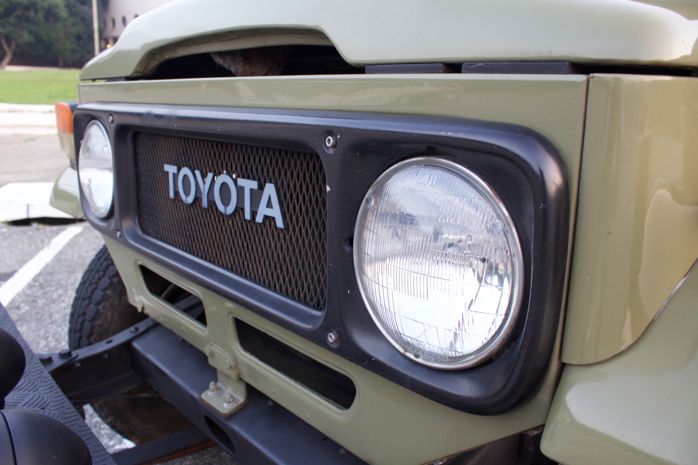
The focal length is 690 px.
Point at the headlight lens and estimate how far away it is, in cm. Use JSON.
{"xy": [437, 263], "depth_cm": 63.2}
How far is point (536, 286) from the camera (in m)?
0.581
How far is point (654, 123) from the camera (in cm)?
55.6
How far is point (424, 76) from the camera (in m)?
0.636
